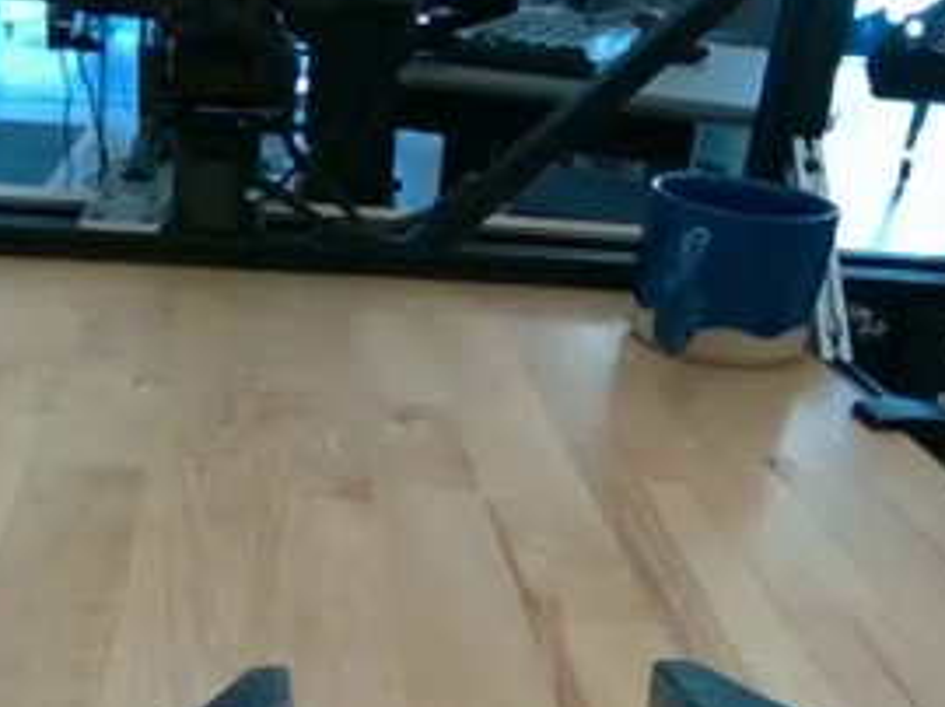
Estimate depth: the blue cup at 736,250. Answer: approx. 59.8 cm
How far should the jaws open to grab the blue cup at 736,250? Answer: approx. 9.5 cm
